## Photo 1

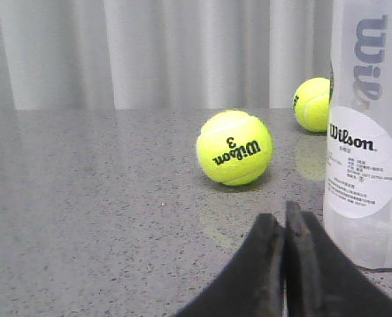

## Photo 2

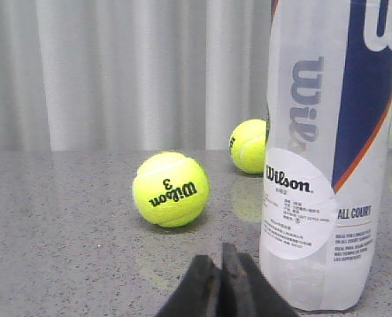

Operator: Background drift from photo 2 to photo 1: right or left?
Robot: right
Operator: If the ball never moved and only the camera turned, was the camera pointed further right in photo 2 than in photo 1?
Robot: yes
